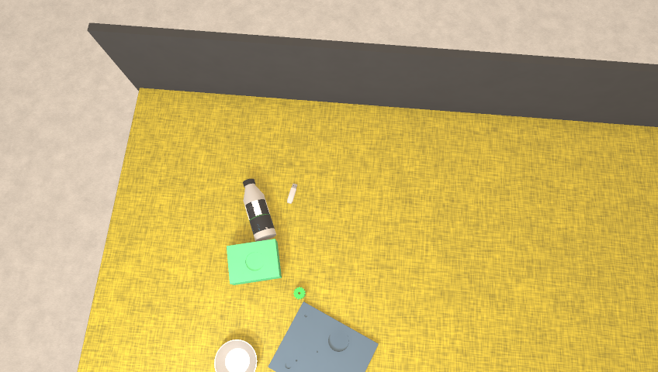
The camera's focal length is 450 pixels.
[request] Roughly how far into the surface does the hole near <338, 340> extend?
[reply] about 0.3in
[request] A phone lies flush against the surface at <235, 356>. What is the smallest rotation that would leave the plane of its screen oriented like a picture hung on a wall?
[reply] about 90°
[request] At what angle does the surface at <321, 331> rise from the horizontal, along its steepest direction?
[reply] about 0°
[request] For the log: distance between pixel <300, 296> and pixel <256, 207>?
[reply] about 9.4in
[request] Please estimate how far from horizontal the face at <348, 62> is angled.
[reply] about 90°
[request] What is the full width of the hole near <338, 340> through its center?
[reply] about 1.9in
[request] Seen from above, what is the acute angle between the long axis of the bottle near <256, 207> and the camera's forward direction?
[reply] about 20°
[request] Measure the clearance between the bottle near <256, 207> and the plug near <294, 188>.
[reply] about 2.0in
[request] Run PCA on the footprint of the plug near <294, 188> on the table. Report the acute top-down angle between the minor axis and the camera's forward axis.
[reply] about 74°
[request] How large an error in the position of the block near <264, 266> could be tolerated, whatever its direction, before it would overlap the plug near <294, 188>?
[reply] about 4.1in
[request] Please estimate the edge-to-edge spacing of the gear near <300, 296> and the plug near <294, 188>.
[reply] about 8.3in
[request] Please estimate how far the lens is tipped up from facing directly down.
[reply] about 16°
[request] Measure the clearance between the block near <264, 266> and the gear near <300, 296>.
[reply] about 1.7in
